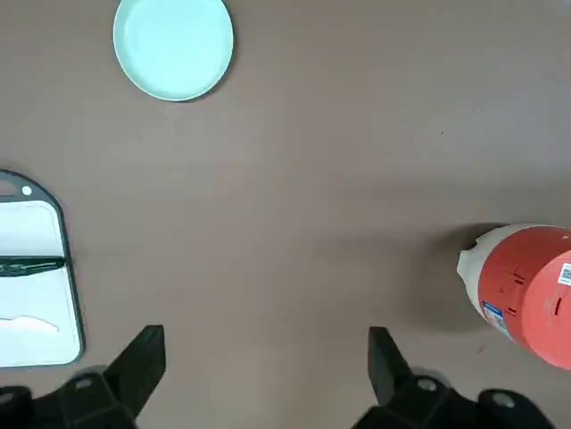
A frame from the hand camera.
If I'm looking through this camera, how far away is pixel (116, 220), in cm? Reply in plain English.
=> The camera sees pixel (116, 220) at a depth of 59.7 cm.
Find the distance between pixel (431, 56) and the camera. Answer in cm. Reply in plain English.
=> Pixel (431, 56) sits 54.7 cm from the camera.
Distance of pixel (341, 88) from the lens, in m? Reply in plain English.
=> Seen from the camera, pixel (341, 88) lies at a depth of 0.557 m.
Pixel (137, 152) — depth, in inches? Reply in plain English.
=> Pixel (137, 152) lies at roughly 22.8 in from the camera.
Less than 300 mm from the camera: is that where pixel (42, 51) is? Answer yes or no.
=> no
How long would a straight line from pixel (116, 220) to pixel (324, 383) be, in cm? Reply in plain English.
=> From pixel (116, 220) to pixel (324, 383) it is 47.7 cm.
